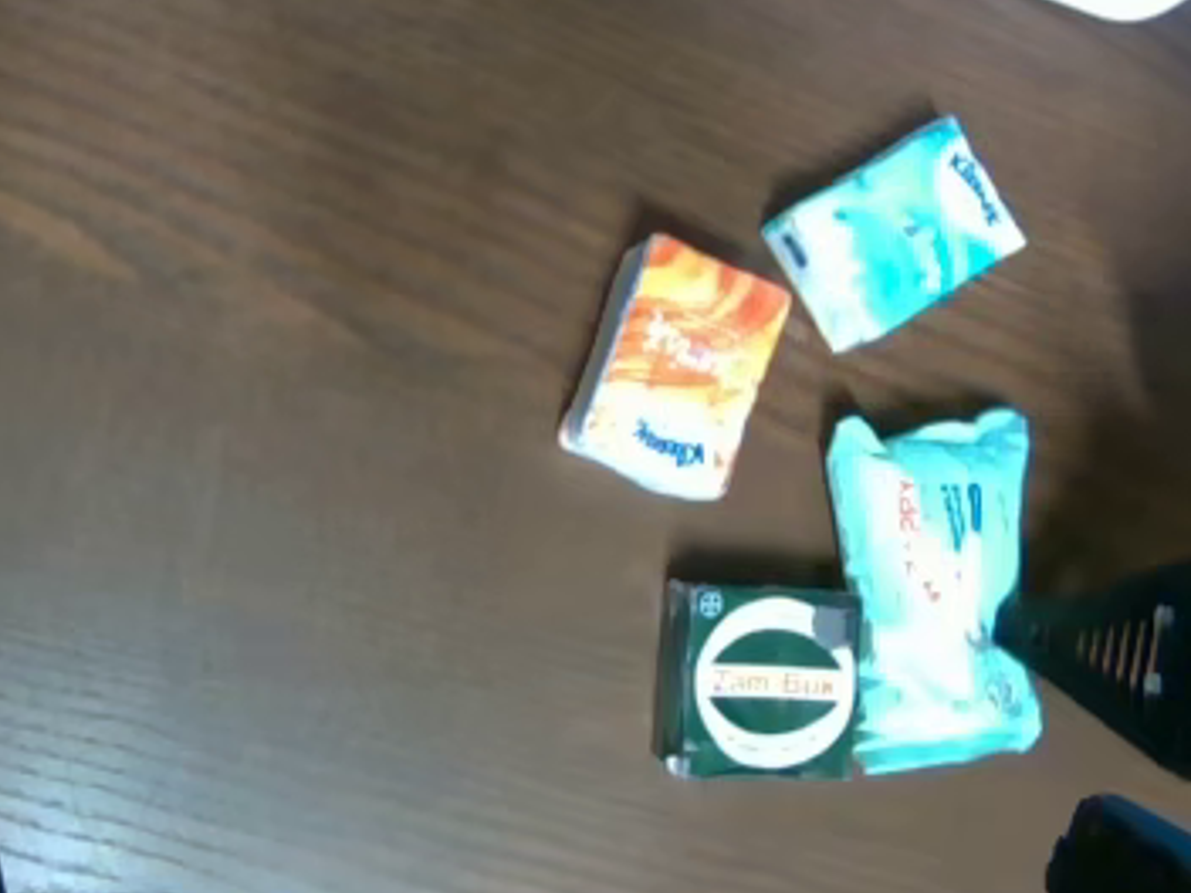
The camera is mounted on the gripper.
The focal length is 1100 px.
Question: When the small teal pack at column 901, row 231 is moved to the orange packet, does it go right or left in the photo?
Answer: Left

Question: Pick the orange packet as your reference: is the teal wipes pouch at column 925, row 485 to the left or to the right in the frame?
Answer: Right

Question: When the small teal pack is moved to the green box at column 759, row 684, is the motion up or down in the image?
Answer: Down

